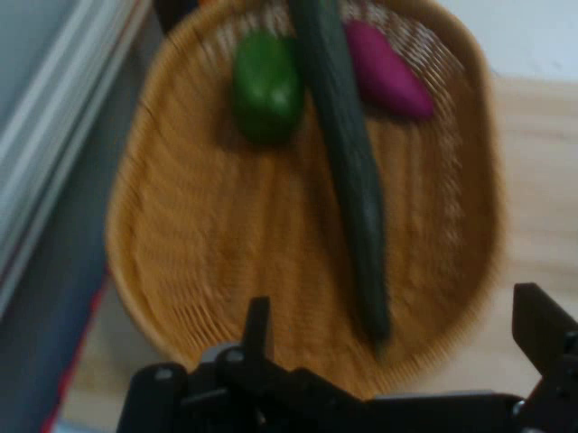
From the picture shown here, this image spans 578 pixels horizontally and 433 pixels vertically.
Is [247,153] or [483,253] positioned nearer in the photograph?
[483,253]

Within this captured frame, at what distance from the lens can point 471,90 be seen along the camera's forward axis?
0.419 meters

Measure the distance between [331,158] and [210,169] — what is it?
0.115m

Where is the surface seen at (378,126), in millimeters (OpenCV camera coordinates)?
(78, -78, 476)

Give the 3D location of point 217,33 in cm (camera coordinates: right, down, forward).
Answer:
(-6.4, -16.2, 48.9)

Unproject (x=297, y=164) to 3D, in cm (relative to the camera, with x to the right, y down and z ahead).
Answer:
(0.7, -4.4, 46.6)

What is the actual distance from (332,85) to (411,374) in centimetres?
20.9

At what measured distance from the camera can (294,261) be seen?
41.6 cm

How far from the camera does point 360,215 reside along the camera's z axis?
0.380 m

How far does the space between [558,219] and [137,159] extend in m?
0.326

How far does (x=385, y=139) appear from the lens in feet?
1.534

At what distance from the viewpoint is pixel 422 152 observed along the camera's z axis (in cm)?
45.0

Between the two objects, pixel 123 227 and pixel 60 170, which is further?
pixel 60 170

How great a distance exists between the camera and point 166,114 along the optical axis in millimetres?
446

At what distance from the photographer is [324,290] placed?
0.401 meters

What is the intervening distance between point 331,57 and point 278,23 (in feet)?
0.406

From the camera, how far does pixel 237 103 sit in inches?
17.45

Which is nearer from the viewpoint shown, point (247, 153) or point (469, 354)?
point (469, 354)

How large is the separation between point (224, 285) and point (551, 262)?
0.800ft

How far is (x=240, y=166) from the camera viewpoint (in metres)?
0.466

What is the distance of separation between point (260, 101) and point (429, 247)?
174 millimetres
